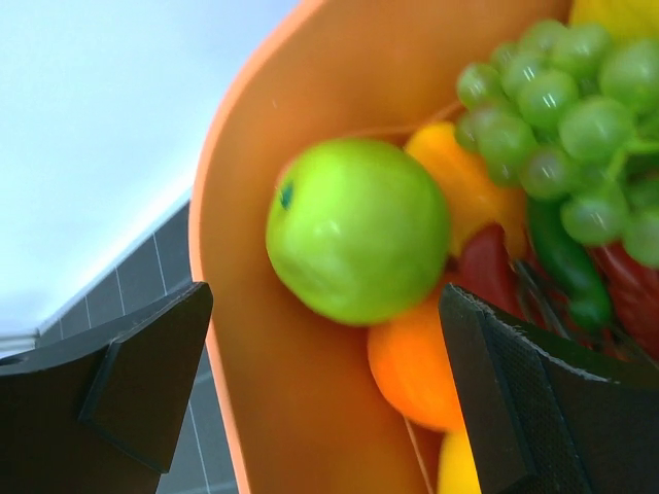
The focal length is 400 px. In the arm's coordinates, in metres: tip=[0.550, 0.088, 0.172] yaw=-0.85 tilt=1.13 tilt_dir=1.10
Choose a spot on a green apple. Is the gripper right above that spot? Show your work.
Green apple: pixel (357, 234)
Where the gripper would land: (341, 295)
Gap right in the image ≈ 0.011 m
Gap up in the image ≈ 0.022 m
Image right, in the arm's axes = (cos(yaw), sin(yaw)) = (cos(-0.85), sin(-0.85)) = (0.660, -0.751)
Image up, in the arm's axes = (-sin(yaw), cos(yaw)) = (0.751, 0.660)
Move = gap right × image right + gap up × image up = 0.011 × (0.660, -0.751) + 0.022 × (0.751, 0.660) = (0.024, 0.006) m
New position = tip + move = (0.550, 0.088) + (0.024, 0.006) = (0.574, 0.094) m
Length of the move = √(0.024² + 0.006²) = 0.025 m
Lined up (within 0.02 m)? 0.025 ≥ 0.02, so no
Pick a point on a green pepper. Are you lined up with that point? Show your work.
Green pepper: pixel (563, 257)
Where the gripper would land: (341, 295)
Gap right in the image ≈ 0.073 m
Gap up in the image ≈ 0.013 m
Image right, in the arm's axes = (cos(yaw), sin(yaw)) = (cos(-0.85), sin(-0.85)) = (0.660, -0.751)
Image up, in the arm's axes = (-sin(yaw), cos(yaw)) = (0.751, 0.660)
Move = gap right × image right + gap up × image up = 0.073 × (0.660, -0.751) + 0.013 × (0.751, 0.660) = (0.058, -0.046) m
New position = tip + move = (0.550, 0.088) + (0.058, -0.046) = (0.608, 0.042) m
Length of the move = √(0.058² + (-0.046)²) = 0.074 m
Lined up (within 0.02 m)? 0.074 ≥ 0.02, so no
